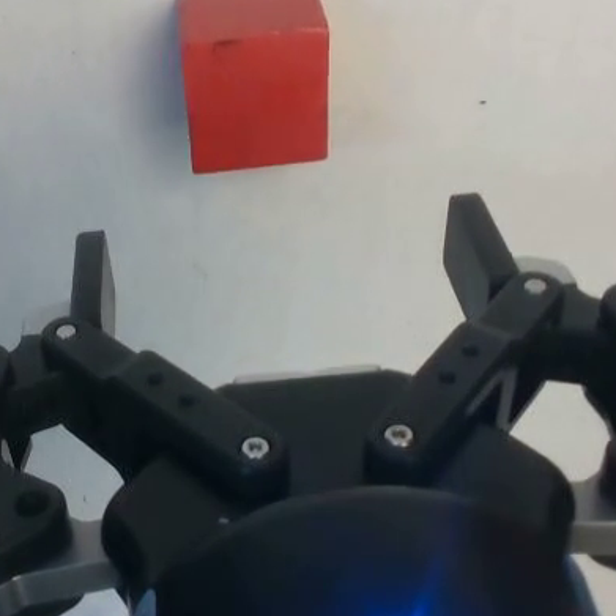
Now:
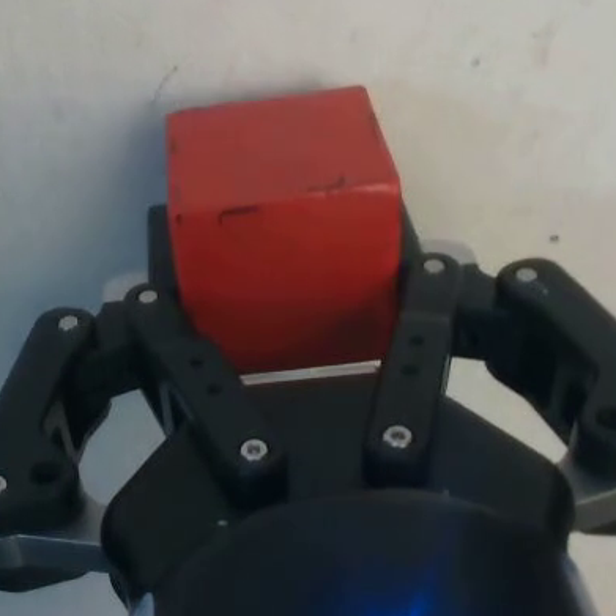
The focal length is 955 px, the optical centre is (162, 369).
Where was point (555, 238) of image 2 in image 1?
[483, 102]
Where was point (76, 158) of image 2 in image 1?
[133, 26]
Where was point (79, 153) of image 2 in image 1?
[136, 22]
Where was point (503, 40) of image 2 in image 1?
out of view
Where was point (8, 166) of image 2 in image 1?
[84, 31]
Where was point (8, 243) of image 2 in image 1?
[79, 94]
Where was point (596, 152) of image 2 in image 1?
[511, 32]
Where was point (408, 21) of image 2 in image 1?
out of view
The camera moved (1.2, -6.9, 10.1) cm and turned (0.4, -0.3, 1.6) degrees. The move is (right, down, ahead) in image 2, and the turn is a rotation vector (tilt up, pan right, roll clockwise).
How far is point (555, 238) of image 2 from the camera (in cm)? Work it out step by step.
Same point in image 1: (483, 102)
Lens distortion: small
Corrected for the turn = (483, 102) rotated by (-0.4, 0.3, -1.6) degrees = (480, 100)
Disparity in y = 100 - 238 = -138 px
Pixels from centre = 100 - 369 = -269 px
Depth = (focal length · move down - pixels from centre · move ahead) / disparity = (955 · (-6.9) - (-269) · 10.1) / (-138) = (-6589.5 - (-2716.9)) / (-138) = -3872.6 / (-138) = 28.1 cm
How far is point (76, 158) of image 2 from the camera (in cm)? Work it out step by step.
Same point in image 1: (133, 26)
Lens distortion: small
Corrected for the turn = (133, 26) rotated by (-0.4, 0.3, -1.6) degrees = (129, 34)
Disparity in y = 34 - 158 = -124 px
Pixels from centre = 34 - 369 = -335 px
Depth = (focal length · move down - pixels from centre · move ahead) / disparity = (955 · (-6.9) - (-335) · 10.1) / (-124) = (-6589.5 - (-3383.5)) / (-124) = -3206 / (-124) = 25.9 cm
